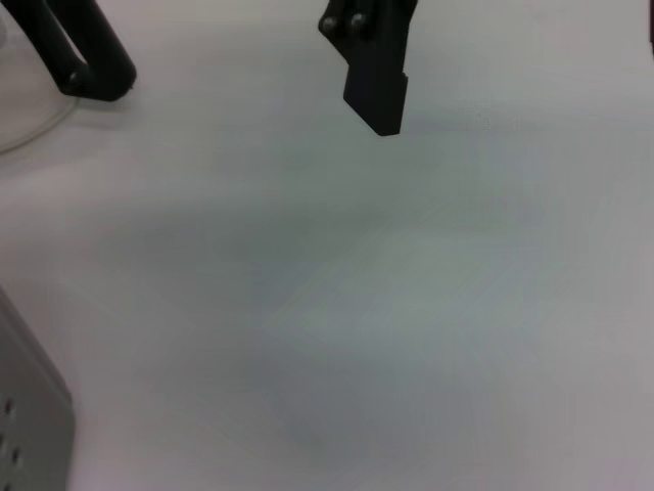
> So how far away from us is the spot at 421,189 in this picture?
Approximately 11 inches
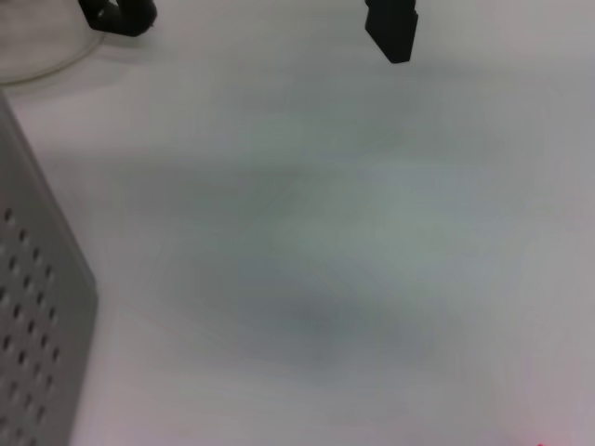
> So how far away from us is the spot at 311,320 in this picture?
Approximately 9 inches
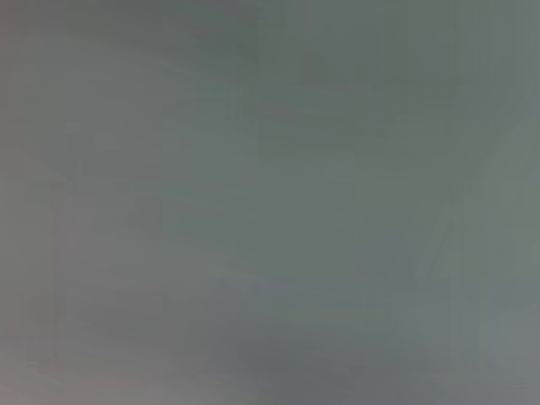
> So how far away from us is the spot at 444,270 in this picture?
Approximately 10 inches
